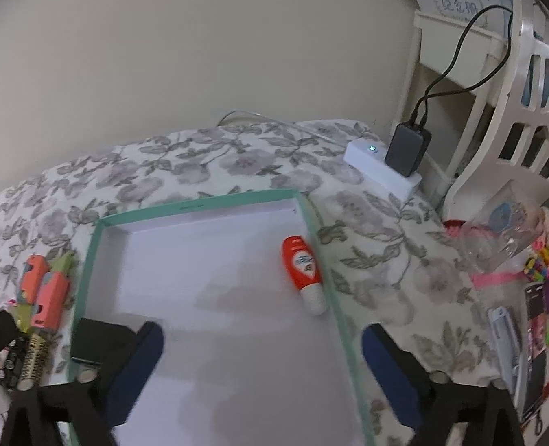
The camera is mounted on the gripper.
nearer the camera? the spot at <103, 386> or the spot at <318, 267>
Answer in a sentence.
Comparing the spot at <103, 386> and the spot at <318, 267>, the smaller distance from the camera belongs to the spot at <103, 386>.
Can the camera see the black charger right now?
Yes
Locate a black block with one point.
<97, 342>
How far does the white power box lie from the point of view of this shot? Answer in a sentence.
Relative to the camera, the white power box sits at a depth of 315mm.
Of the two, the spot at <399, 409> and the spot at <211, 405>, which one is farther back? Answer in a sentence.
Of the spot at <399, 409> and the spot at <211, 405>, the more distant from the viewpoint is the spot at <211, 405>.
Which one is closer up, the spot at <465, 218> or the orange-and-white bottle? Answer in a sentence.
Of the spot at <465, 218> and the orange-and-white bottle, nearest the camera position is the orange-and-white bottle.
